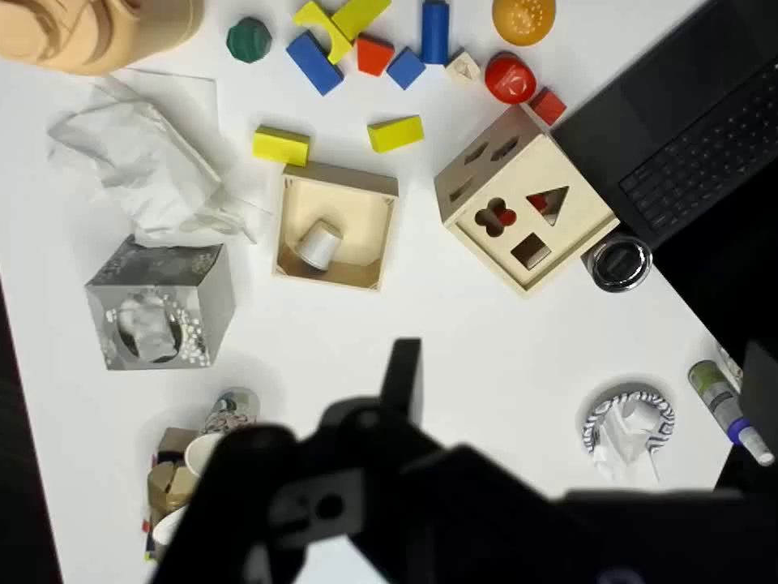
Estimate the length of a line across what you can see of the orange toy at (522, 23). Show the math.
Real span: about 6.5 cm
Edge pixels: (494, 23), (553, 23)
Apparent span = 553 - 494 = 59 px
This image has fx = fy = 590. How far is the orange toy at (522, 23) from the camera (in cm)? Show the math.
Distance = focal length * real span / apparent span = 590 * 6.5 / 59 = 65.0 cm
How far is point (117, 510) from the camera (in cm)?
96.3
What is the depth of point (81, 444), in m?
0.89
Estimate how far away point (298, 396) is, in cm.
89.2
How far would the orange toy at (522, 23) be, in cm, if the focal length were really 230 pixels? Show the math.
Distance = focal length * real span / apparent span = 230 * 6.5 / 59 = 25.3 cm
